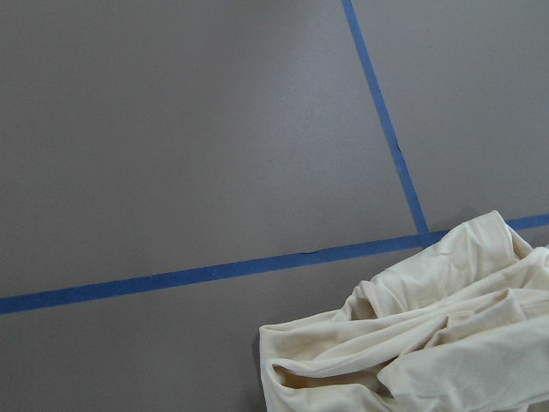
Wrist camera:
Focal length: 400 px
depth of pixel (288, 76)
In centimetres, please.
It's about 34.6 centimetres away.

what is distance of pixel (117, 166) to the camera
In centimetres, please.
Pixel (117, 166) sits about 29.0 centimetres away.

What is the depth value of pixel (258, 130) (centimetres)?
Estimated at 32.3 centimetres.

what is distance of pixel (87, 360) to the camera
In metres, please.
Depth: 0.245 metres.

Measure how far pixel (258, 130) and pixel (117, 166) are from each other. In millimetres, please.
Just about 111 millimetres.

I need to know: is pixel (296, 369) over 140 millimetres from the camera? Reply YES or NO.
YES.

